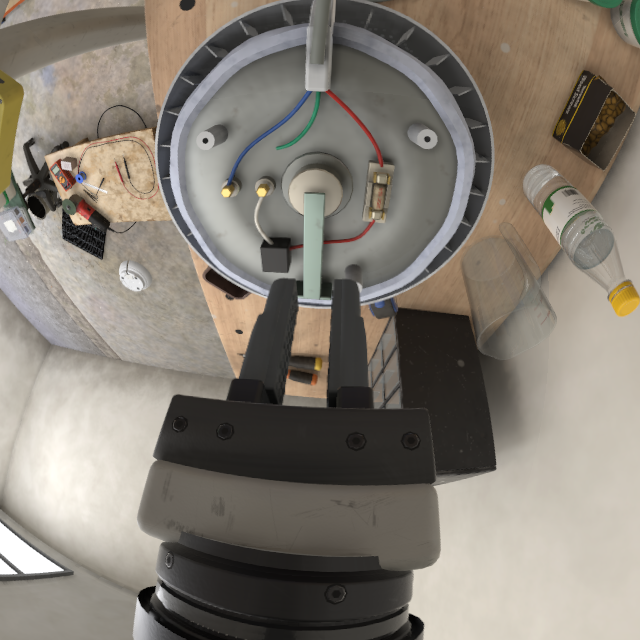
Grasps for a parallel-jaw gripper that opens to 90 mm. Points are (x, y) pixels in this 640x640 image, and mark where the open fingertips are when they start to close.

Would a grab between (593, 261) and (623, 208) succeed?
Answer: No

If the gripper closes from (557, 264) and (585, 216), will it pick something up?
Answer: No

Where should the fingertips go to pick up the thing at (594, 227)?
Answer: [[557, 253], [604, 208]]

